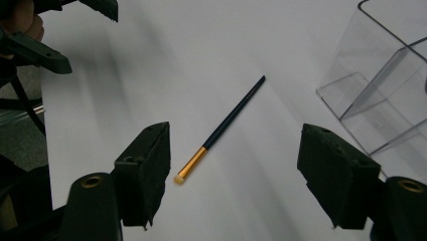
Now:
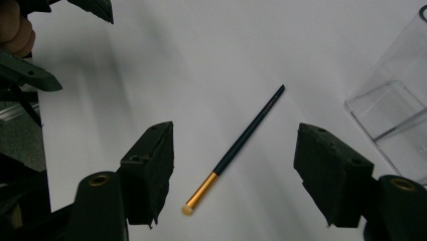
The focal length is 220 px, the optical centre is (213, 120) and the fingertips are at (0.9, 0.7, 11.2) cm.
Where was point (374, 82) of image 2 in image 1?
[339, 73]
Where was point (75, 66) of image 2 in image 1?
[77, 63]
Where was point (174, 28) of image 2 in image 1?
[168, 30]
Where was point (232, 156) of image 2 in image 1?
[219, 134]
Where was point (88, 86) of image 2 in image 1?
[89, 81]
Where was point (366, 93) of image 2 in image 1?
[332, 82]
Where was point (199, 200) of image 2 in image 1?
[190, 171]
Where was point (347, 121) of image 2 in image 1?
[319, 105]
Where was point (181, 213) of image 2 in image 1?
[173, 182]
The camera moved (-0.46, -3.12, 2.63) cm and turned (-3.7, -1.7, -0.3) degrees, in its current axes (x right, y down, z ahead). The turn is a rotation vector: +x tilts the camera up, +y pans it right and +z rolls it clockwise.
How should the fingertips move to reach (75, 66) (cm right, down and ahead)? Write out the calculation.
Same point in image 1: (77, 63)
Lens distortion: small
Without the rotation = (77, 63) rotated by (3.7, 1.7, 0.3) degrees = (84, 48)
Shift in y = 48 − 66 = -18 px
Pixels from centre = 48 − 120 = -72 px
Depth = (focal length × move down − pixels from centre × move ahead) / shift = (220 × (-3.12) − (-72) × 2.63) / (-18) = (-686.4 − (-189.36)) / (-18) = -497.04 / (-18) = 27.6 cm
Right of the camera ≈ -17.6 cm
Down from the camera ≈ -6.8 cm
Offset = (right, down, depth) − fingertips = (-17.6, -6.8, 27.6) − (0.9, 0.7, 11.2) = (-18.5, -7.5, 16.4) cm
Would the fingertips close on that exact spot? no
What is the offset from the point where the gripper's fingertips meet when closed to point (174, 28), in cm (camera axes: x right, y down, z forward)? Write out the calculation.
Same point in image 1: (168, 30)
Lens distortion: small
Without the rotation = (168, 30) rotated by (3.7, 1.7, 0.3) degrees = (174, 13)
Shift in y = 13 − 28 = -15 px
Pixels from centre = 13 − 120 = -107 px
Depth = (focal length × move down − pixels from centre × move ahead) / shift = (220 × (-3.12) − (-107) × 2.63) / (-15) = (-686.4 − (-281.41)) / (-15) = -404.99 / (-15) = 27.0 cm
Right of the camera = (x − centre x) × depth / focal length = (174 − 213) × 27.0 / 220 = -4.8 cm
Down from the camera = (y − centre y) × depth / focal length = (28 − 120) × 27.0 / 220 = -11.3 cm
Offset = (right, down, depth) − fingertips = (-4.8, -11.3, 27.0) − (0.9, 0.7, 11.2) = (-5.7, -12.0, 15.8) cm
Would the fingertips close on that exact spot? no
